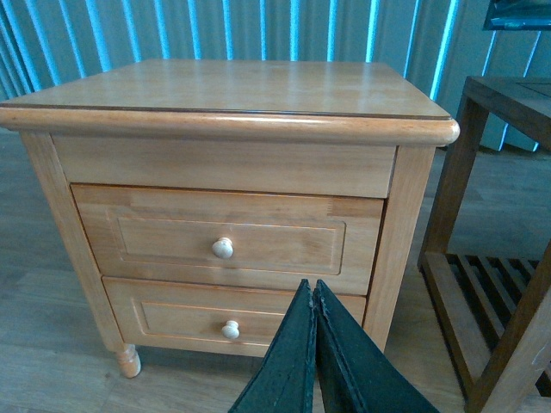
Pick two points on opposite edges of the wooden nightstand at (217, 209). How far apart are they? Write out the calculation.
True span ≈ 45.4 cm
Edges: (58, 227), (425, 186)
Span in pixels = sqrt((425 - 58)^2 + (227 - 186)^2) = 369 px
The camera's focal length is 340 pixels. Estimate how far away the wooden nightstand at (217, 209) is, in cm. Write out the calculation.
Distance = focal length * true span / span in pixels = 340 * 45.4 / 369 = 41.8 cm
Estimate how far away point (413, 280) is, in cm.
88.2
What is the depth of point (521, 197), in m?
1.347
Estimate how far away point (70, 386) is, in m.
0.636
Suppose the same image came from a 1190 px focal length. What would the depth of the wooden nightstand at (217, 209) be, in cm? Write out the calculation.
Distance = focal length * true span / span in pixels = 1190 * 45.4 / 369 = 146.4 cm
